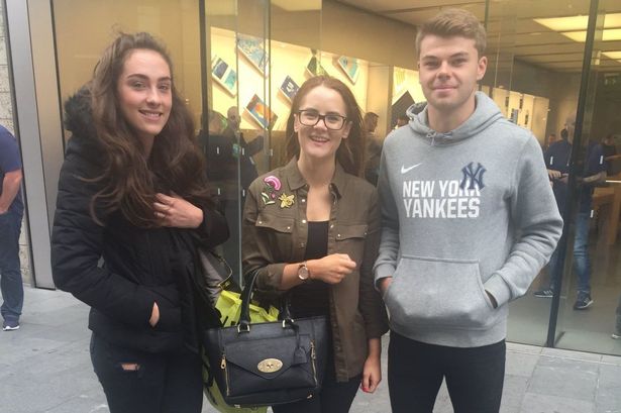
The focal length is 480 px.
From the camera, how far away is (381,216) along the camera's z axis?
1979 millimetres

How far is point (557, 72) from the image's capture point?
14.4ft

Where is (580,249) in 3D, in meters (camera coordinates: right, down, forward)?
(2.64, 0.43, 4.72)

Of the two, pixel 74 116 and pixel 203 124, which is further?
pixel 203 124

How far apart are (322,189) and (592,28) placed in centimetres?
348

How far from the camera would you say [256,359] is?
5.54 feet

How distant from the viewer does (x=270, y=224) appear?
1.86 metres

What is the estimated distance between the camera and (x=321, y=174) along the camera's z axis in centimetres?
193

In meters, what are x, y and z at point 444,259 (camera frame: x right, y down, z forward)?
(0.47, 0.18, 1.68)

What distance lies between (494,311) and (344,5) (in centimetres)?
810

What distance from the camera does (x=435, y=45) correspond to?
165cm

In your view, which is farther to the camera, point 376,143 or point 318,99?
point 376,143

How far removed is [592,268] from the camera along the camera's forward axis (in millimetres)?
4875

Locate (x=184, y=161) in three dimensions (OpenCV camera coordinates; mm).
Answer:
(-494, -178, 1884)

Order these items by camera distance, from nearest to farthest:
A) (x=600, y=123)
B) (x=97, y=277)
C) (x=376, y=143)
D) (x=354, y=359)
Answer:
(x=97, y=277) → (x=354, y=359) → (x=600, y=123) → (x=376, y=143)

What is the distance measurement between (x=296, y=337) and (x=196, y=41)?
17.0 feet

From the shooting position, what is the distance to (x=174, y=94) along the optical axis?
1909 mm

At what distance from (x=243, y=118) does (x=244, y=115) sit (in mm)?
45

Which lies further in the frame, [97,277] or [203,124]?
[203,124]

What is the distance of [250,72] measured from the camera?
6113mm

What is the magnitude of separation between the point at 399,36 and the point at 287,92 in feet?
14.6

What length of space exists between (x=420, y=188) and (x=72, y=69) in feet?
17.4

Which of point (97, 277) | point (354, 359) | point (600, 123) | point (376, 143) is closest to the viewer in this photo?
point (97, 277)
